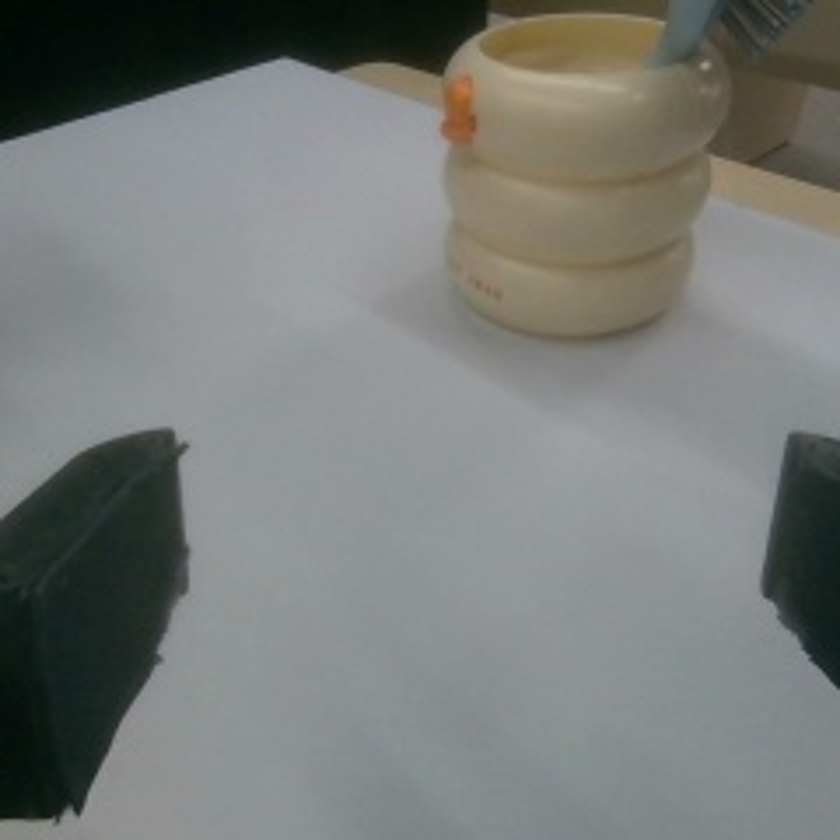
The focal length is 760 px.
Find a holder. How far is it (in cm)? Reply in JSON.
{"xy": [579, 169], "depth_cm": 25.9}
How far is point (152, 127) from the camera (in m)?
0.51
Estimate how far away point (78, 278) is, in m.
0.37
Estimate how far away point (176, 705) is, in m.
0.20
